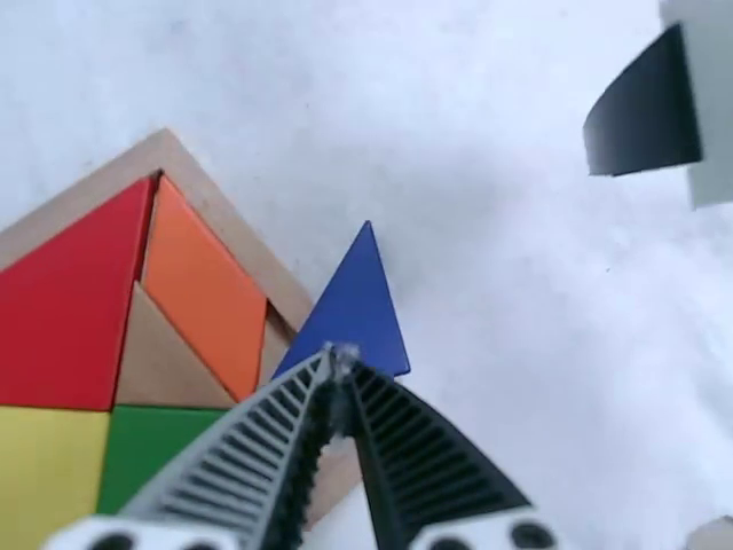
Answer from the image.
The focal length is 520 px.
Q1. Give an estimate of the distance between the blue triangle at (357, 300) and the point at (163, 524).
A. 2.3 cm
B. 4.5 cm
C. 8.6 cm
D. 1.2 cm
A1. C

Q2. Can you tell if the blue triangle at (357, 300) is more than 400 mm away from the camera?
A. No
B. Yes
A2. A

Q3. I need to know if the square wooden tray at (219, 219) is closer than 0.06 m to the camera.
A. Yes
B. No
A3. B

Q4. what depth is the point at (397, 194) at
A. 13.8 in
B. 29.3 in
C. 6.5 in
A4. C

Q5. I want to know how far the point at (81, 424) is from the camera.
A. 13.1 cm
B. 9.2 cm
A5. A

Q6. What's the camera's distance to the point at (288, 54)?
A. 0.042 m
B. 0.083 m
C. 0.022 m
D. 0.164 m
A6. D

